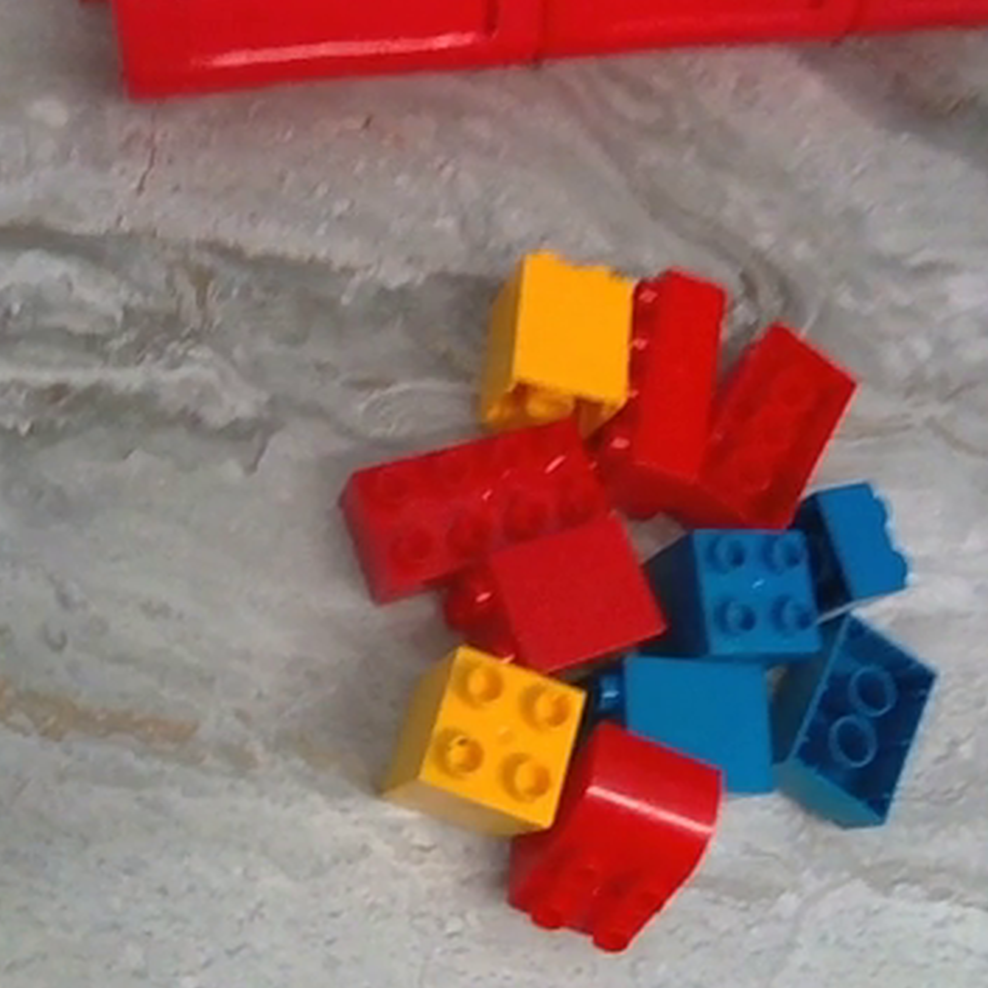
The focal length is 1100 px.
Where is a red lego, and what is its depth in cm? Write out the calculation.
Pixel: (633, 827)
Opposite edges: (554, 929), (674, 753)
Size in the image = sqrt((674 - 554)^2 + (929 - 753)^2) = 213 px
Real size ≈ 4.9 cm
Depth = focal length * real size / size in the image = 1100 * 4.9 / 213 = 25.3 cm
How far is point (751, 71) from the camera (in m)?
0.391
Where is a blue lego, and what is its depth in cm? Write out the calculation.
Pixel: (846, 715)
Opposite edges: (810, 811), (874, 632)
Size in the image = sqrt((874 - 810)^2 + (811 - 632)^2) = 190 px
Real size ≈ 5.2 cm
Depth = focal length * real size / size in the image = 1100 * 5.2 / 190 = 30.1 cm
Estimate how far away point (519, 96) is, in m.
0.354
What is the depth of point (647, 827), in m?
0.242
